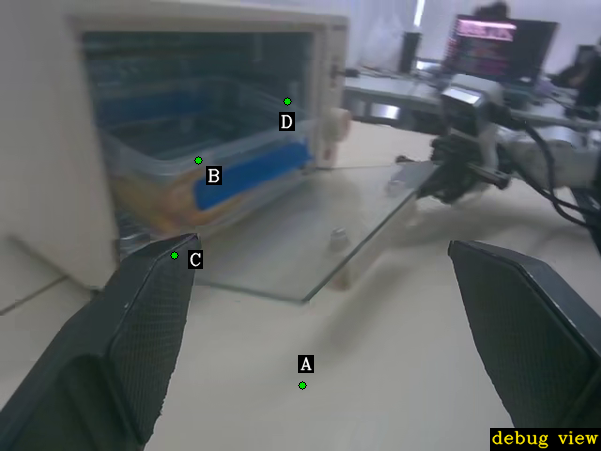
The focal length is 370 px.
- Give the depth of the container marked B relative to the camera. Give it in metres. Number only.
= 0.247
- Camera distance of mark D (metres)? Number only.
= 0.374
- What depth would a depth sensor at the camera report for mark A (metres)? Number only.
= 0.207
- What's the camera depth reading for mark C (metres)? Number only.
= 0.082
